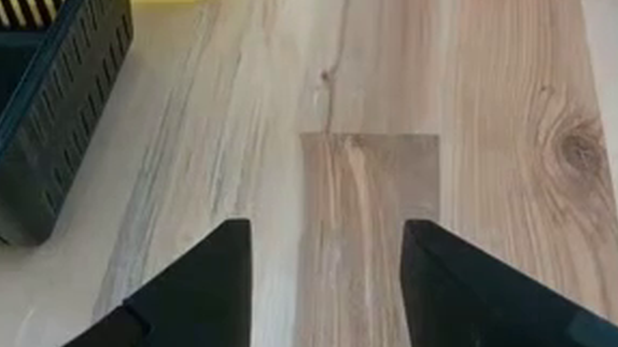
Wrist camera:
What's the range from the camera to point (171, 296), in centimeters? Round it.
8
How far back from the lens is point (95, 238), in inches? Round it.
8
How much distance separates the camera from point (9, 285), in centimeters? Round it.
19
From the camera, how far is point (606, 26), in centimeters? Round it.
22
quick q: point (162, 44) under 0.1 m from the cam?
no
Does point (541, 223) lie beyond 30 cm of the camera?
no
